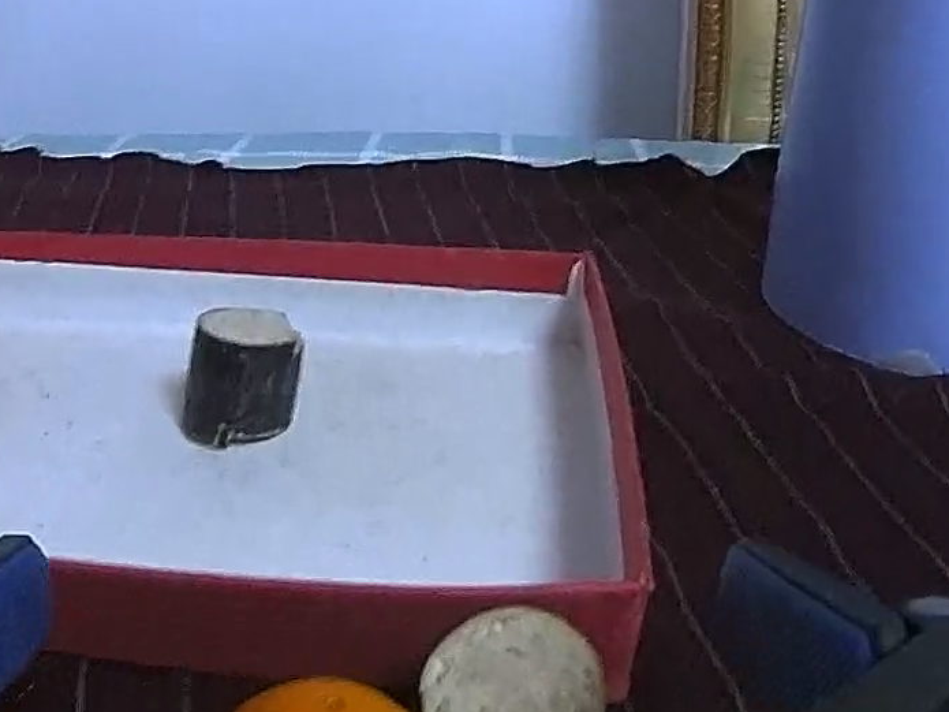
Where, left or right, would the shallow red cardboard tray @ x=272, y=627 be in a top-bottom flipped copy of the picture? left
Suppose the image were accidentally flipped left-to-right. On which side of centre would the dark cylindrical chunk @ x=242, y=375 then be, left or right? right
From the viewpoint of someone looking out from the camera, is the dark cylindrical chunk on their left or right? left
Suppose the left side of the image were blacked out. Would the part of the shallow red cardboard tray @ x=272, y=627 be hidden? yes
